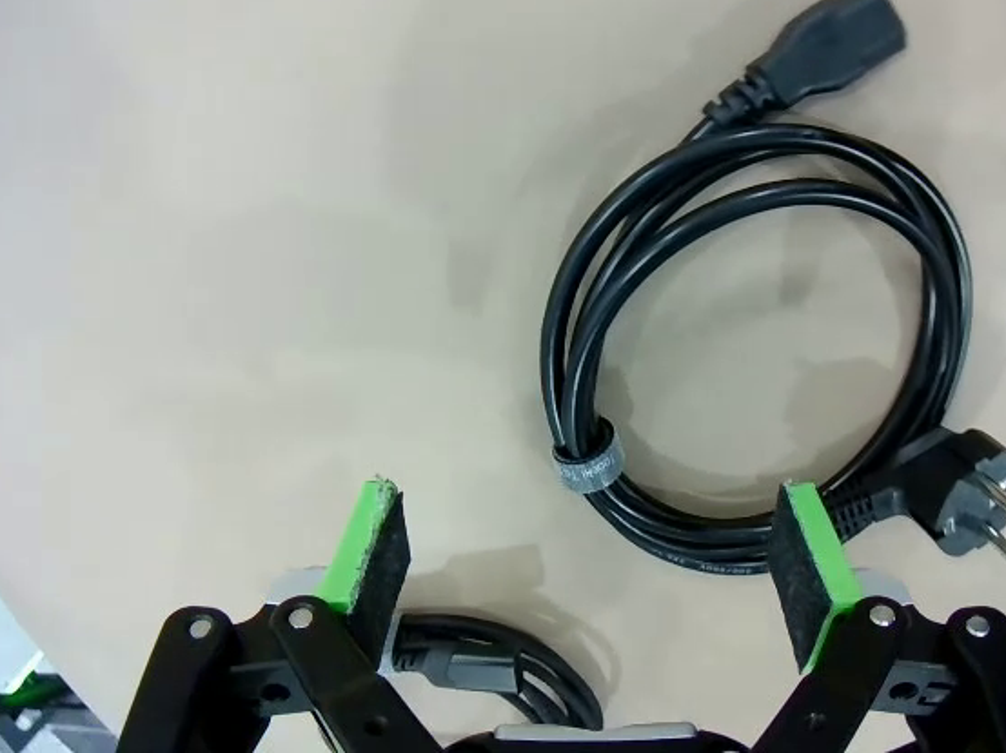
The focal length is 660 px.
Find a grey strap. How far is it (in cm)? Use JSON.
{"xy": [587, 476], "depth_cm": 17.9}
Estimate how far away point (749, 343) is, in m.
0.190
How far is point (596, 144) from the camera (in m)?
0.170
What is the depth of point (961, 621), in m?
0.086
